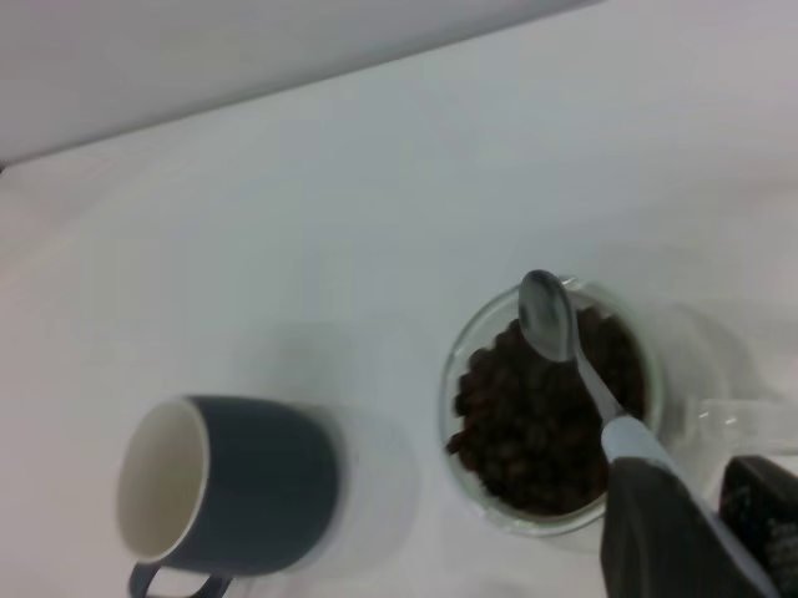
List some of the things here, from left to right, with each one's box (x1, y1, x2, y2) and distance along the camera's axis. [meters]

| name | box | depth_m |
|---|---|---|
| dark blue mug | [117, 396, 338, 598] | 0.353 |
| glass cup | [439, 278, 666, 536] | 0.289 |
| coffee beans | [446, 308, 645, 516] | 0.270 |

